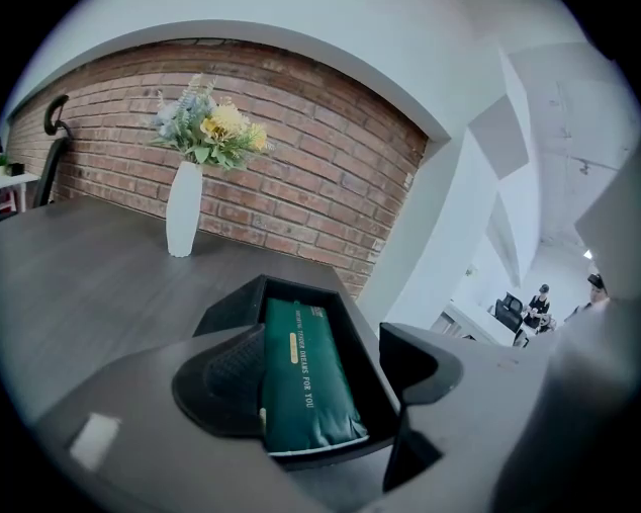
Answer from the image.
Need the closer of pixel 273,164 and pixel 201,285 to the camera. -> Pixel 201,285
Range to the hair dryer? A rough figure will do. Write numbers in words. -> Can't see any hair dryer
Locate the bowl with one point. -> No bowl visible
